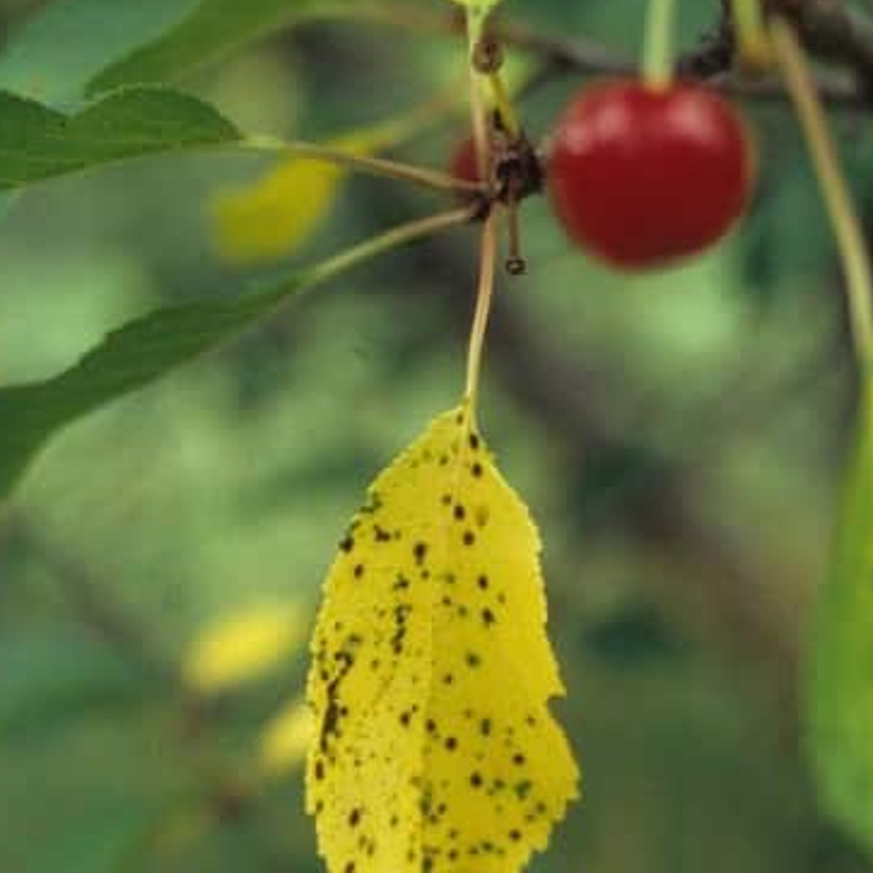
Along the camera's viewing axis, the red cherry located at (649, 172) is 26.7 cm out.
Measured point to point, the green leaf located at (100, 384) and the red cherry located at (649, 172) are 5.2 cm apart.
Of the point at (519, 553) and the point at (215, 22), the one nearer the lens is the point at (519, 553).
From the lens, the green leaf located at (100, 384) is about 27.3 cm away.
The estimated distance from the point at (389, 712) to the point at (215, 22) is 8.1 cm.
